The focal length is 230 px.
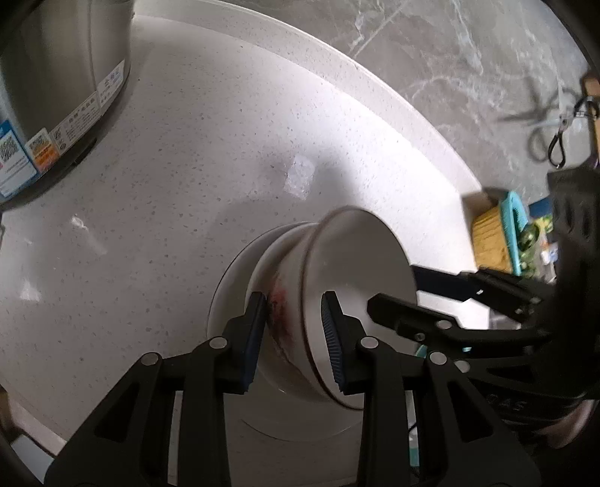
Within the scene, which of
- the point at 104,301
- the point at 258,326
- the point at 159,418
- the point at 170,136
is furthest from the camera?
the point at 170,136

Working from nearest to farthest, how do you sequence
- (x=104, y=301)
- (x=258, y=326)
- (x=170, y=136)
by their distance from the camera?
(x=258, y=326), (x=104, y=301), (x=170, y=136)

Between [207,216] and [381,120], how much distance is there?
0.472m

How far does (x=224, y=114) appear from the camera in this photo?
0.293 meters

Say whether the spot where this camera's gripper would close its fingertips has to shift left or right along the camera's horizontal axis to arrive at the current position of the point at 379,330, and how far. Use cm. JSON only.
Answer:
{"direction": "right", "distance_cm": 6.6}

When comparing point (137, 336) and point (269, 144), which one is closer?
point (137, 336)

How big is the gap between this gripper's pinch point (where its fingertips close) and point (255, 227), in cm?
15.5

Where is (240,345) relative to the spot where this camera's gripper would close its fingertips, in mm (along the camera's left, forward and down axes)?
(19, -54, 3)

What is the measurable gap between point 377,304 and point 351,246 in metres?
0.046

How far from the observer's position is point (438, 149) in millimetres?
514

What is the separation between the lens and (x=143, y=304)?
19.3cm

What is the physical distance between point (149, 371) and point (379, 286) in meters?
0.160

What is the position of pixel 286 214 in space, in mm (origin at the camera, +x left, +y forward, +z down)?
(8, 293, -34)

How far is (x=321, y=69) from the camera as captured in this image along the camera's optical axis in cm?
40.1

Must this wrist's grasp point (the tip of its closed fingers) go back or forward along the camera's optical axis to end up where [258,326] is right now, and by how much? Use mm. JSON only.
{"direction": "back", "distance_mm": 37}

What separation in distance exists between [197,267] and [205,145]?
156 millimetres

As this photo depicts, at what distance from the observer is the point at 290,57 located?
386 mm

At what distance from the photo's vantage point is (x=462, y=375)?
2.09 inches

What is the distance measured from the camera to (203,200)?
25.0 cm

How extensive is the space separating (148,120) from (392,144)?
0.490 metres

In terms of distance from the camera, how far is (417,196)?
46.5cm

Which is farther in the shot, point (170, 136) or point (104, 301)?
point (170, 136)

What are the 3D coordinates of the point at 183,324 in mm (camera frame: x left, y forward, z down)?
(110, 207, 84)

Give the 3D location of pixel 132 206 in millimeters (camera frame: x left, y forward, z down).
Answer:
(175, 210, -38)

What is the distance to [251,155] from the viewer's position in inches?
11.60

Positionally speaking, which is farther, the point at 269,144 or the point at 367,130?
the point at 367,130

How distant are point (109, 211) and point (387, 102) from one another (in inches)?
22.16
